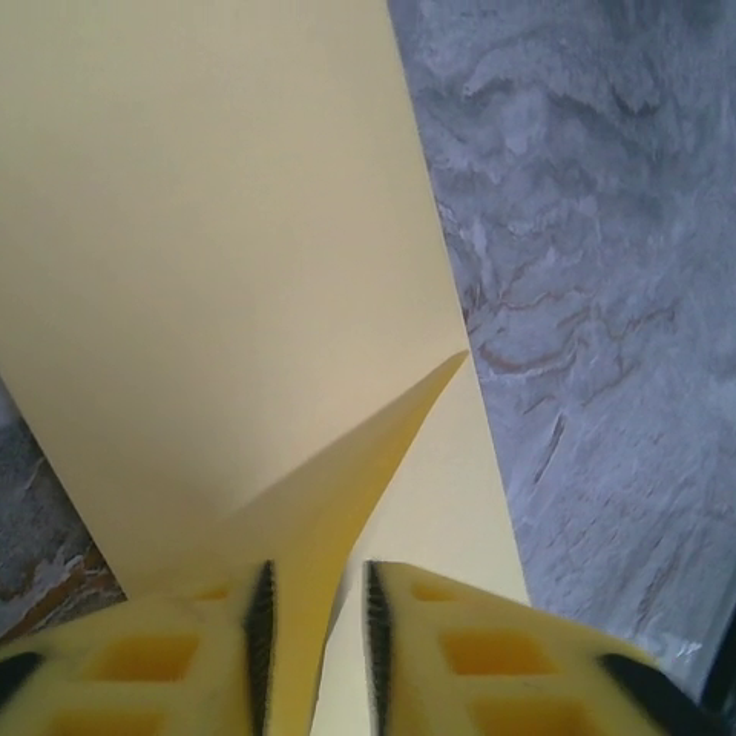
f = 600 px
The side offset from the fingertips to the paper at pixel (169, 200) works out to 2.3 centimeters left.
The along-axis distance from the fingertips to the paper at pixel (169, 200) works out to 2.4 centimeters.
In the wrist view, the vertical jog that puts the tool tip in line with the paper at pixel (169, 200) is 5.5 centimeters up.
